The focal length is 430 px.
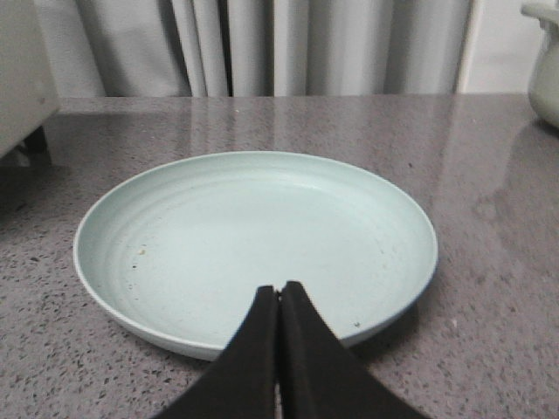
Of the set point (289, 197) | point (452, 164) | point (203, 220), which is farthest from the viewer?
point (452, 164)

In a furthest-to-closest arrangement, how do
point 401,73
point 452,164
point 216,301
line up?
point 401,73 → point 452,164 → point 216,301

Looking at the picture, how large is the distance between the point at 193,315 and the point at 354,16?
0.49 meters

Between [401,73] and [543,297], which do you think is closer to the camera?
[543,297]

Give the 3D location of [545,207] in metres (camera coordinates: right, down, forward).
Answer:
(0.200, 0.005, 0.329)

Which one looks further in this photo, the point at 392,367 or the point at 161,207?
the point at 161,207

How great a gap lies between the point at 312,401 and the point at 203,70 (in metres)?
0.56

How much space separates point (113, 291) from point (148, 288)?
17 millimetres

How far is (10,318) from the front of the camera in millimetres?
215

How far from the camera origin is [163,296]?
226 millimetres

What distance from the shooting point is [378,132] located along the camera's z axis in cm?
47.1

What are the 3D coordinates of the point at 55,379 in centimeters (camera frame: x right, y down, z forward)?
(-9.7, 7.7, 18.5)

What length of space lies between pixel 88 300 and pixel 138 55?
445 millimetres

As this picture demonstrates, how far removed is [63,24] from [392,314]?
530mm

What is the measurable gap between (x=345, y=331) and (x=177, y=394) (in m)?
0.08

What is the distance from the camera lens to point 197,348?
17.1 cm

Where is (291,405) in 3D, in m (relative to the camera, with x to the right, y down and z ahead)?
(0.002, 0.038, 0.080)

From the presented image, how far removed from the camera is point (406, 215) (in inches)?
10.74

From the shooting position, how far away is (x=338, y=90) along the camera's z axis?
62.7cm

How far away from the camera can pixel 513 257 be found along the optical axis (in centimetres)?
27.0

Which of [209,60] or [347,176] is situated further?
[209,60]

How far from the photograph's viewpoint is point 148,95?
61.3 centimetres

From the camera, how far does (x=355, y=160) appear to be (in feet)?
1.32
